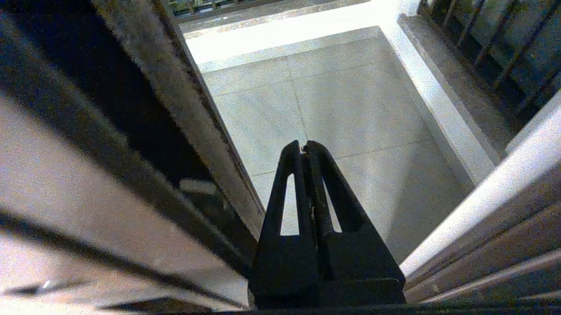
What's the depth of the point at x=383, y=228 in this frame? About 111.7 cm.
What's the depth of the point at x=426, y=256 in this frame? About 51.5 cm.
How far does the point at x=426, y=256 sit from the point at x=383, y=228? About 62.6 cm.
